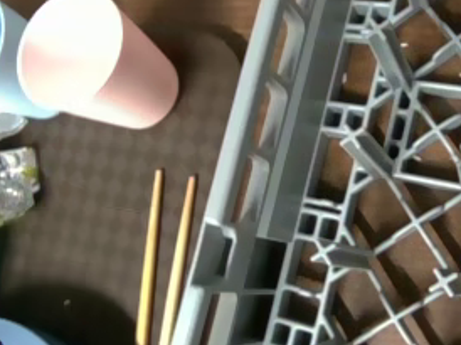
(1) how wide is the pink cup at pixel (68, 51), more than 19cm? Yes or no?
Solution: no
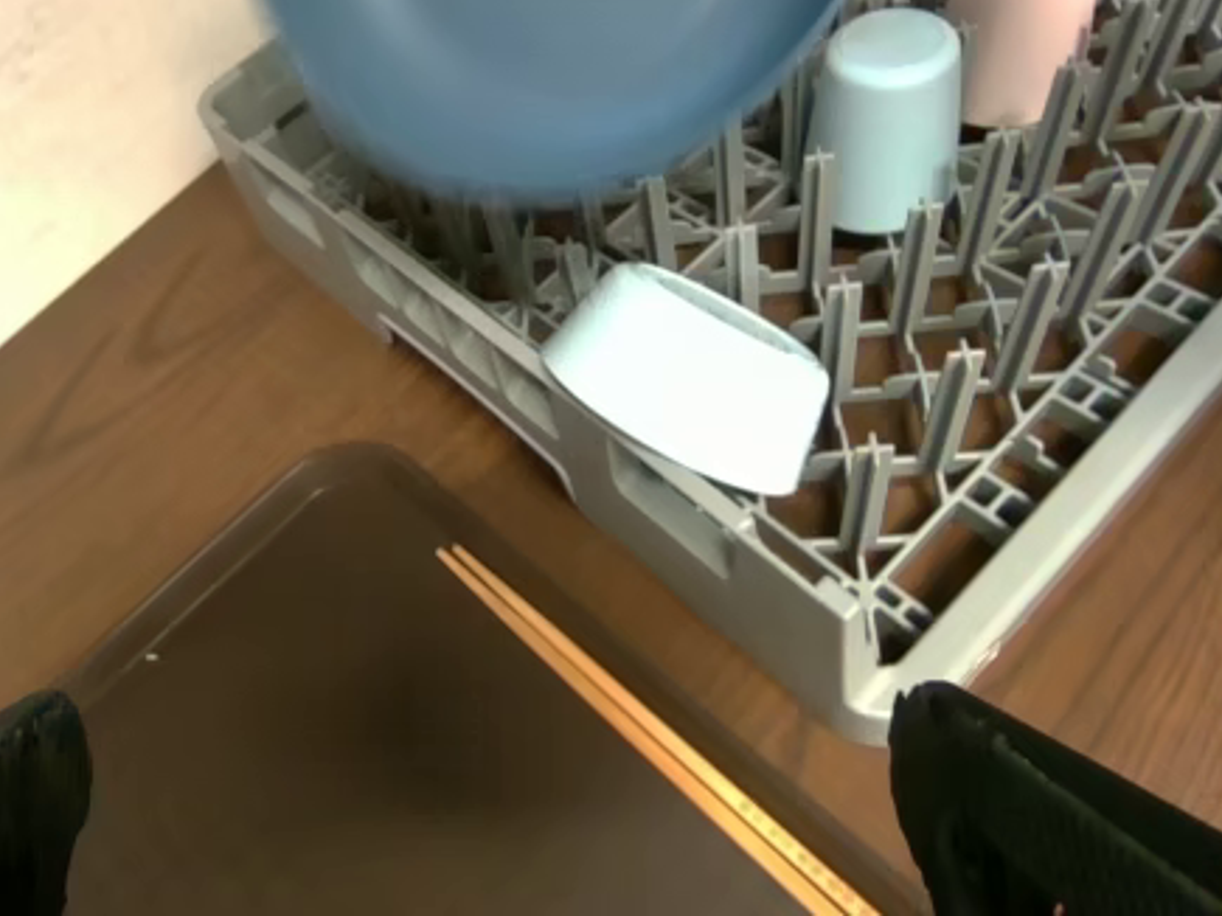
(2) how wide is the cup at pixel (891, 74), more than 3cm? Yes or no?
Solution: yes
